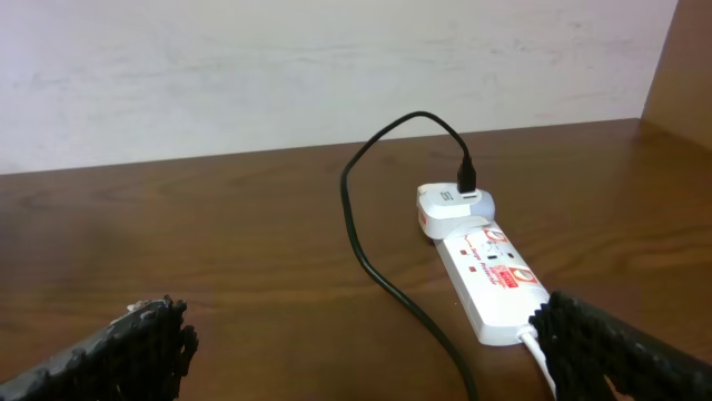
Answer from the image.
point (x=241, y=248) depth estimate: 15.4 inches
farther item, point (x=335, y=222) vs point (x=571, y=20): point (x=571, y=20)
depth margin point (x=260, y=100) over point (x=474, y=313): 11.7 inches
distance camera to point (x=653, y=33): 22.6 inches
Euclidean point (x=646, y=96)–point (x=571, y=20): 8.4 inches
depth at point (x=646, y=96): 24.6 inches
